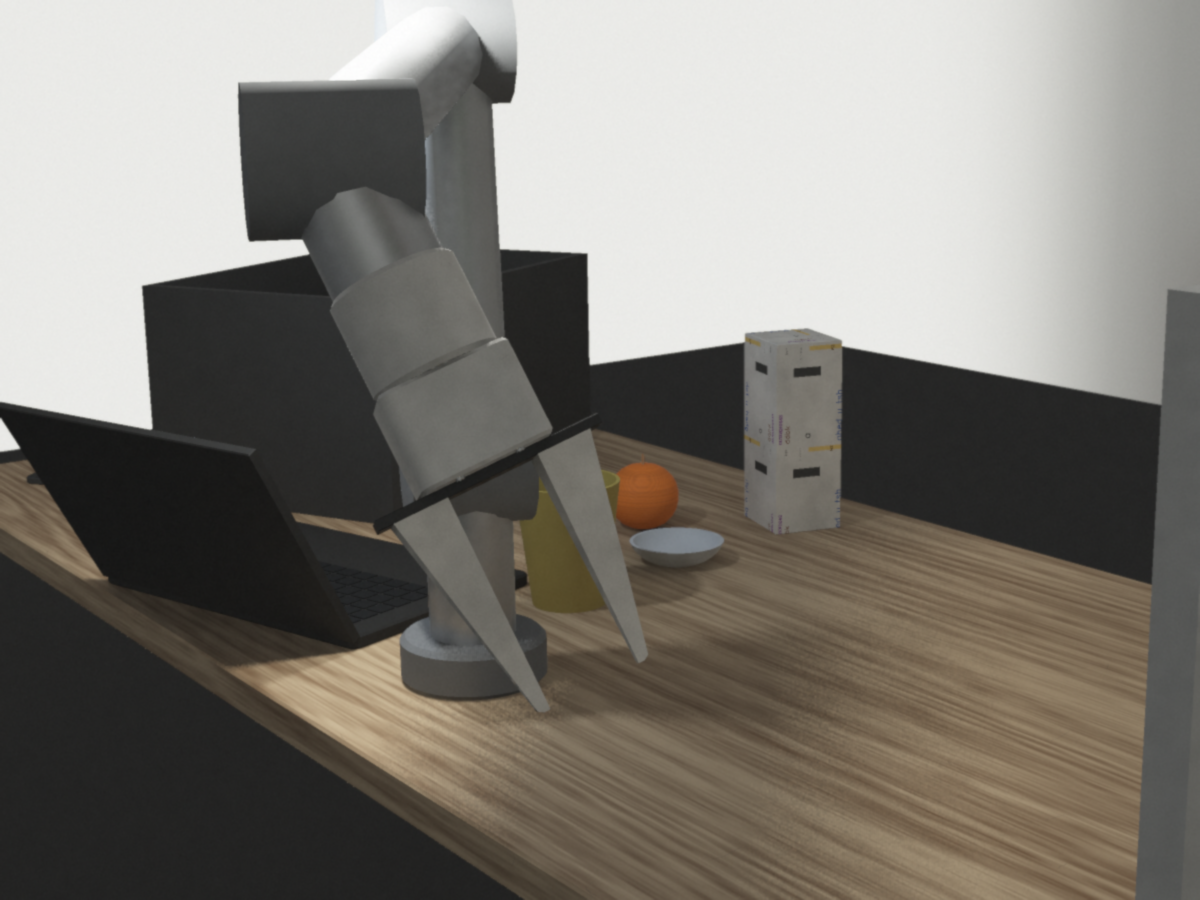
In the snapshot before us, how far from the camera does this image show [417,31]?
1.159 m

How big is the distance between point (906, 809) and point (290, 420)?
2.905 feet

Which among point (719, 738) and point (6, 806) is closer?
point (719, 738)

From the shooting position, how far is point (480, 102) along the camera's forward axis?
1282 mm

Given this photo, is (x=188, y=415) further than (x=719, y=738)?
Yes

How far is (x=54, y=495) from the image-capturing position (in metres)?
1.549

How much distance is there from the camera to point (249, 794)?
336.5cm

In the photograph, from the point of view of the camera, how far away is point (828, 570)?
5.282 ft

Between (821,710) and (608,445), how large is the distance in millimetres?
855

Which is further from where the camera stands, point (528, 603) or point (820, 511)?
point (820, 511)

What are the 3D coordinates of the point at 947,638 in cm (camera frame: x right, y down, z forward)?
(27.1, 14.7, 142.8)

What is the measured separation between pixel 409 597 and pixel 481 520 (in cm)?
23.0

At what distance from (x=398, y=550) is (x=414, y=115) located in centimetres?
77.1

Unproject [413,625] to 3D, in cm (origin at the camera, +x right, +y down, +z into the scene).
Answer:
(-14.0, 13.1, 137.1)

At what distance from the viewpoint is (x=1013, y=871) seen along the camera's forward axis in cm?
103.6

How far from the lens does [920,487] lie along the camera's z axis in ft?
18.015

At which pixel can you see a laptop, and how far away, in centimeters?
[216, 531], 142.1 centimeters

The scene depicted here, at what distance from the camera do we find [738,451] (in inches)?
235.95
